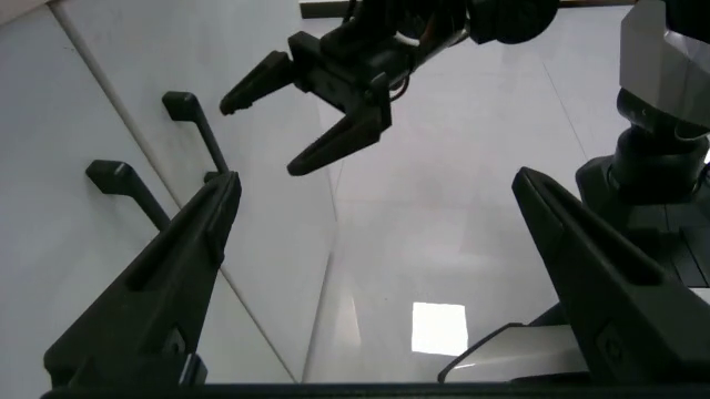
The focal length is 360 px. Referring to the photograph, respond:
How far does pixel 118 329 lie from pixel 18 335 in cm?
17.8

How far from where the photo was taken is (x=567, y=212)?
0.338 ft

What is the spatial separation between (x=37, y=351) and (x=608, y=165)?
0.583 metres

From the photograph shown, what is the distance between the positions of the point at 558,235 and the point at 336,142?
0.585ft

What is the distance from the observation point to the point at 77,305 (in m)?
0.222

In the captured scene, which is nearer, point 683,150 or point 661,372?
point 661,372

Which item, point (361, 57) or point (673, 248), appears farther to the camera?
point (673, 248)

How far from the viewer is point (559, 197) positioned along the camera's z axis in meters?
0.107

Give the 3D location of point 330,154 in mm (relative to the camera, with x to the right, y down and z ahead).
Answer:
(-15, -34, 256)

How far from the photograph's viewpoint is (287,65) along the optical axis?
299mm

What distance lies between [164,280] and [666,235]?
50.0cm

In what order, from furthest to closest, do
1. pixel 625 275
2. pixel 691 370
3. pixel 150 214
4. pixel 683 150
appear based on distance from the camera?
pixel 683 150, pixel 150 214, pixel 625 275, pixel 691 370

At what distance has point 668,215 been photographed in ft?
1.322

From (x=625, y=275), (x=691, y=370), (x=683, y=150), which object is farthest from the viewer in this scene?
(x=683, y=150)

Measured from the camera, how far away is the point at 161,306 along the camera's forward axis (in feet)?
0.256

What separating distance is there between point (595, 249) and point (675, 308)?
0.065ft

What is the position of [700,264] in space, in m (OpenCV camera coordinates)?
(0.365, 0.065, 0.371)

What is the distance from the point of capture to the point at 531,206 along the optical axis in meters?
0.116

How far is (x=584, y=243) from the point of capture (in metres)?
0.091

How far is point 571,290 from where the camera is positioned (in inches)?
3.80

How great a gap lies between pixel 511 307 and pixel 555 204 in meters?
0.810

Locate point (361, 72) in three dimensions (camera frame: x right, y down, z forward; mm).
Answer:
(8, -95, 265)

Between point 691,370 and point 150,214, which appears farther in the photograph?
point 150,214
